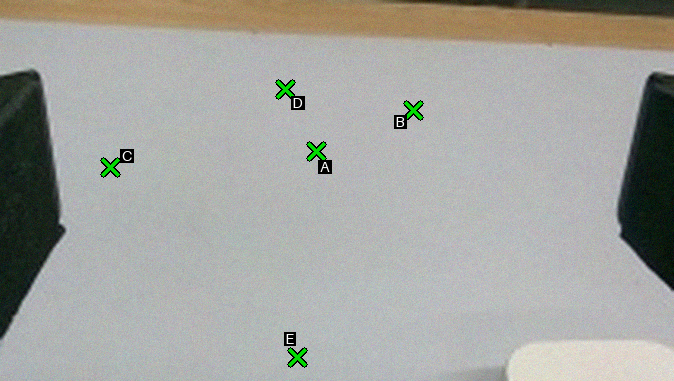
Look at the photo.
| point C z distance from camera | 31.0 cm. |
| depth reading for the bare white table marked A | 34.4 cm. |
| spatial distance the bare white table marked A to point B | 7.4 cm. |
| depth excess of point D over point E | 14.0 cm. |
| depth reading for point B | 38.7 cm. |
